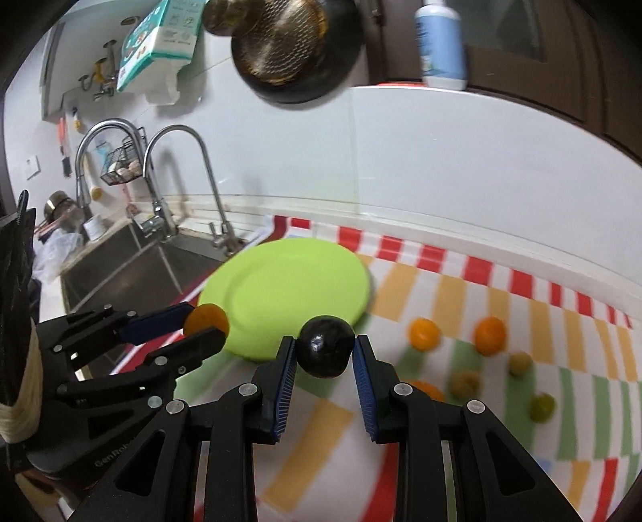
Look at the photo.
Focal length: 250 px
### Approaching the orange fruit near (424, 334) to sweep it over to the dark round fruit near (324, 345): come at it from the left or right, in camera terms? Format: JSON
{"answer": "right"}

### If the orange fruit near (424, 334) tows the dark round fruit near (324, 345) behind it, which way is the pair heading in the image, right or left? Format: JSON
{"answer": "right"}

